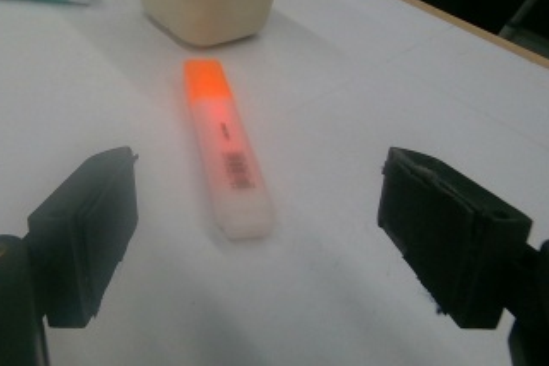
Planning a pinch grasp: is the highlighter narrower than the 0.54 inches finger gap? No.
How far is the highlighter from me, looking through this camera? 6.9 inches.
